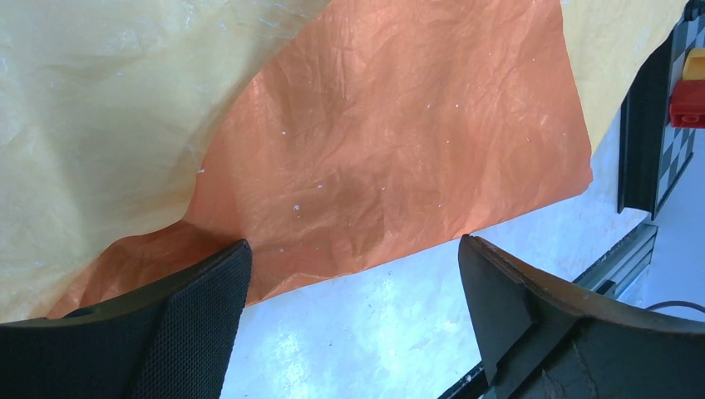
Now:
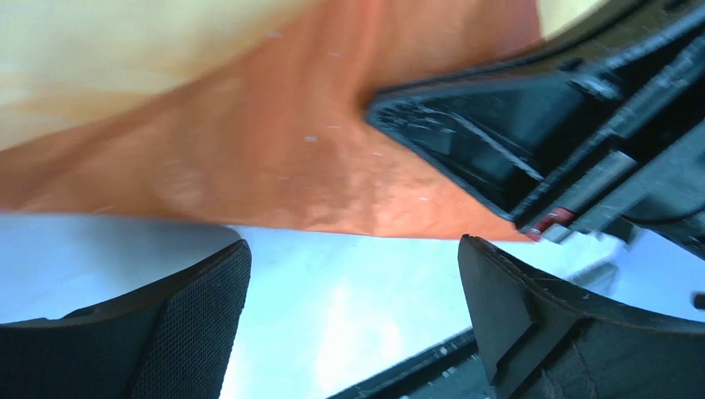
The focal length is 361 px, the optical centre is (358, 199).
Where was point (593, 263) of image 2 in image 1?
[623, 235]
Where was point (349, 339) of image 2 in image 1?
out of view
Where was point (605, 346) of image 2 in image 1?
on the gripper
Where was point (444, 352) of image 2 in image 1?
[468, 384]
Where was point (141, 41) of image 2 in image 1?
[40, 284]
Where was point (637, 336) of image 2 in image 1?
on the gripper
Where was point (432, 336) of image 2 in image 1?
[448, 379]
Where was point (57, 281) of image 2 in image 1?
out of view
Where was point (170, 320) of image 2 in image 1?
on the gripper
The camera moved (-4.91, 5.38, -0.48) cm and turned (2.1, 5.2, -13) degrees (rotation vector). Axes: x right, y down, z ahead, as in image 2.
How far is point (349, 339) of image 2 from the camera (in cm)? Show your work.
Same point in image 1: out of view, so can't triangulate
Estimated depth ≈ 22.2 cm
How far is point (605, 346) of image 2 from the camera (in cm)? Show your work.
Same point in image 1: it moves with the camera, so can't triangulate
Estimated depth ≈ 6.5 cm
